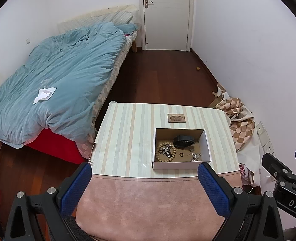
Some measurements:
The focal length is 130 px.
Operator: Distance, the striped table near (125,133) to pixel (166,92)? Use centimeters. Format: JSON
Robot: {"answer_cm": 98.2}
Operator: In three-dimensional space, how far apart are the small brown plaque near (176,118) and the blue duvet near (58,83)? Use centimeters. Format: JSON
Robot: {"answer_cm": 55.7}
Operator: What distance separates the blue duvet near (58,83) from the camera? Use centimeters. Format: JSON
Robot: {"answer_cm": 47.6}
